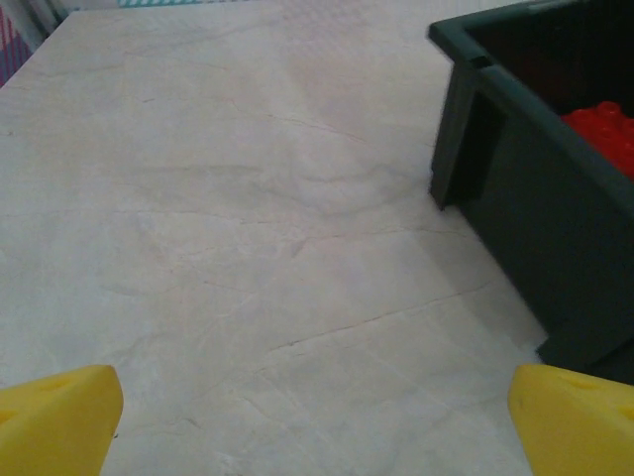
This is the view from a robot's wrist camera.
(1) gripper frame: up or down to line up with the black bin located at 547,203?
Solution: up
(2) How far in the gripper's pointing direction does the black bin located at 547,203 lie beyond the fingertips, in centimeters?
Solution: 5.4
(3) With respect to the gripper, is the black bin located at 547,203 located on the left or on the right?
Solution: right
